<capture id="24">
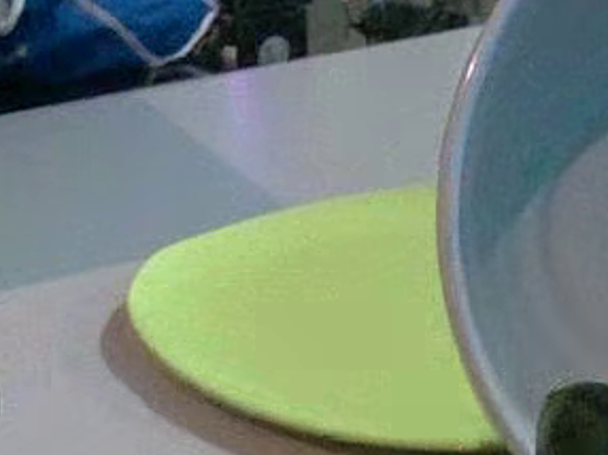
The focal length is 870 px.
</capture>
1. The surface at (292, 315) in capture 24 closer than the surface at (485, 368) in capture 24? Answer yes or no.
no
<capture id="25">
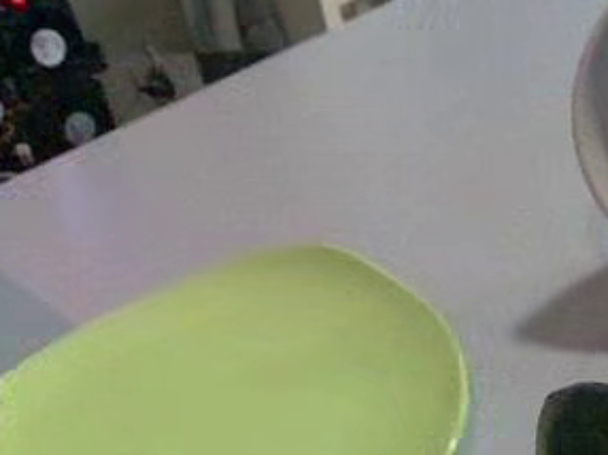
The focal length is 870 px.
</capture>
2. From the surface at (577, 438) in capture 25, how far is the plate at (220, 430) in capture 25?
It comes to 247 millimetres.
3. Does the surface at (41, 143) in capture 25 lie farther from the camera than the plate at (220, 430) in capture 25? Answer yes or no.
yes
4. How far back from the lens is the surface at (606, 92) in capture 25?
About 355 millimetres.
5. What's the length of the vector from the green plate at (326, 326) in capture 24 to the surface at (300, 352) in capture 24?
About 24 millimetres, straight-line.
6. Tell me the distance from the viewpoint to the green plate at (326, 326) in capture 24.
Approximately 358 millimetres.
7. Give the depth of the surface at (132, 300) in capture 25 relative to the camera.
That's 468 millimetres.
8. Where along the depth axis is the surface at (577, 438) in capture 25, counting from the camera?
Somewhere near 95 millimetres.
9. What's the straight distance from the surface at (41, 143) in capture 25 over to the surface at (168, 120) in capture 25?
I'd say 353 millimetres.
